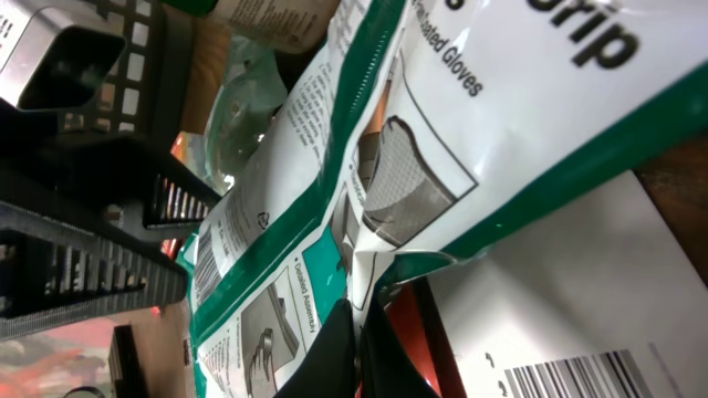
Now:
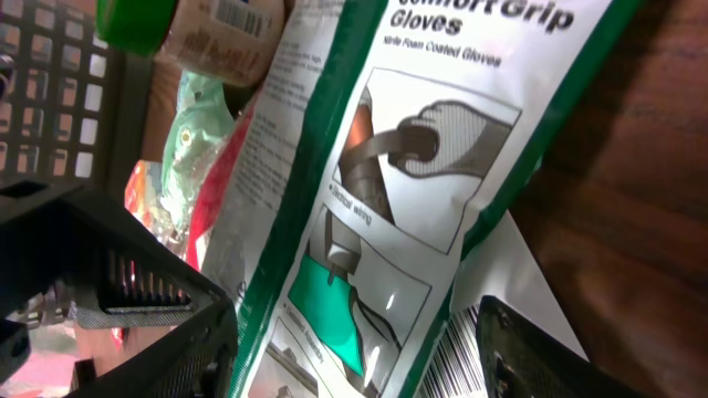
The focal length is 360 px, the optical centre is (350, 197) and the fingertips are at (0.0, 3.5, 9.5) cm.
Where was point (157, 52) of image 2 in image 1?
[210, 12]
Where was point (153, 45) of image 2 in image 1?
[206, 4]
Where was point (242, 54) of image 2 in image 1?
[299, 16]
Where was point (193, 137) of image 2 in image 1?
[242, 108]
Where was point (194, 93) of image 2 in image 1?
[243, 61]
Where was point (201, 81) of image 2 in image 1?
[252, 47]
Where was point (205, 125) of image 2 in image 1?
[255, 96]
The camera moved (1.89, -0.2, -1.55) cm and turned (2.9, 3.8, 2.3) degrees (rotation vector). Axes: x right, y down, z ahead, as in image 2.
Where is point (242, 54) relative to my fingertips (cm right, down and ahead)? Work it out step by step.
Match in image 1: (299, 16)
Lens distortion: small
With the camera's turn undone = (299, 16) rotated by (-2.9, -3.8, -2.3) degrees = (269, 39)
Parallax in x = 269 - 242 = 27 px
Pixels from centre = 269 - 350 = -81 px
Depth = (focal length * move right - pixels from centre * move ahead) / parallax = (360 * 1.89 - (-81) * (-1.55)) / 27 = (680.4 - 125.55) / 27 = 554.85 / 27 = 20.6 cm
Right of the camera = (x - centre x) * depth / focal length = (242 - 350) * 20.6 / 360 = -6.2 cm
Down from the camera = (y - centre y) * depth / focal length = (54 - 197) * 20.6 / 360 = -8.2 cm
Offset = (right, down, depth) - fingertips = (-6.2, -8.2, 20.6) - (0.0, 3.5, 9.5) = (-6.2, -11.7, 11.1) cm
Would closing now pinch that exact spot? no
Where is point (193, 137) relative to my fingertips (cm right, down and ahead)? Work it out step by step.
Match in image 1: (242, 108)
Lens distortion: small, but the parallax is too slight for a reliable depth
Estimated depth ~ 23.7 cm
Right of the camera = (x - centre x) * depth / focal length = (193 - 350) * 23.7 / 360 = -10.3 cm
Down from the camera = (y - centre y) * depth / focal length = (137 - 197) * 23.7 / 360 = -4.0 cm
Offset = (right, down, depth) - fingertips = (-10.3, -4.0, 23.7) - (0.0, 3.5, 9.5) = (-10.3, -7.5, 14.2) cm
Would closing now pinch that exact spot? no
